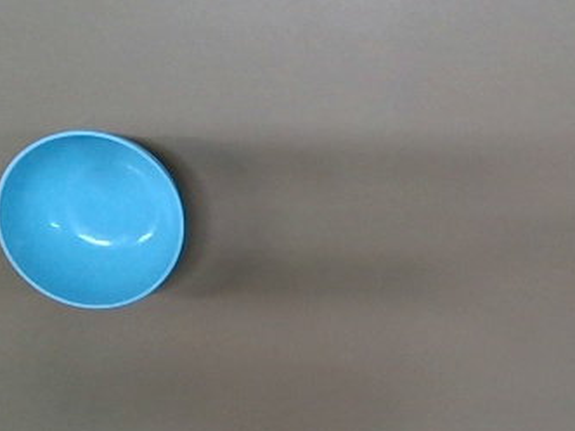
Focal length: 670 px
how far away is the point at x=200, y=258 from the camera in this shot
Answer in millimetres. 565 millimeters.
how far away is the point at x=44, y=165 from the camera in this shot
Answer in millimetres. 528 millimeters.
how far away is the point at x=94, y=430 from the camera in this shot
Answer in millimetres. 621 millimeters.
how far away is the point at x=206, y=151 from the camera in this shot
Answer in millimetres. 537 millimeters.
